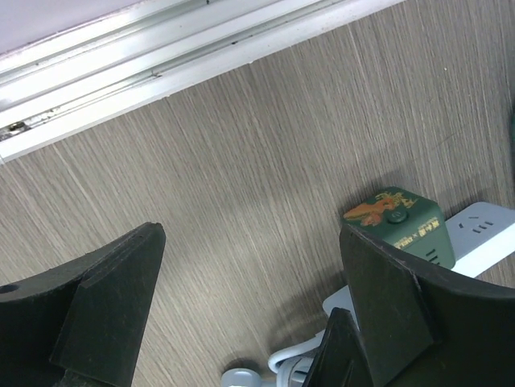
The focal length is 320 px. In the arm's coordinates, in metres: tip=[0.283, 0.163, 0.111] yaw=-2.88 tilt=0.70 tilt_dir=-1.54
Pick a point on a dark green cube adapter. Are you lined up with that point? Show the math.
Dark green cube adapter: pixel (408, 221)
Spot straight below the gripper: (228, 193)
Gap right in the image ≈ 0.117 m
Gap up in the image ≈ -0.013 m
Image right, in the arm's axes = (cos(yaw), sin(yaw)) = (cos(-2.88), sin(-2.88)) = (-0.966, -0.259)
Image up, in the arm's axes = (-sin(yaw), cos(yaw)) = (0.259, -0.966)
Move = gap right × image right + gap up × image up = 0.117 × (-0.966, -0.259) + (-0.013) × (0.259, -0.966) = (-0.116, -0.018) m
Target = tip + move = (0.283, 0.163) + (-0.116, -0.018) = (0.167, 0.145) m
Length of the move = √((-0.116)² + (-0.018)²) = 0.117 m
Lined up (within 0.02 m)? 0.117 ≥ 0.02, so no
